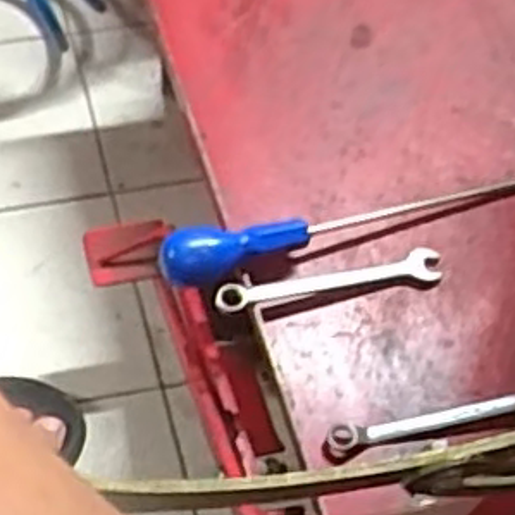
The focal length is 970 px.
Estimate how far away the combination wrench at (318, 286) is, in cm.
60.4
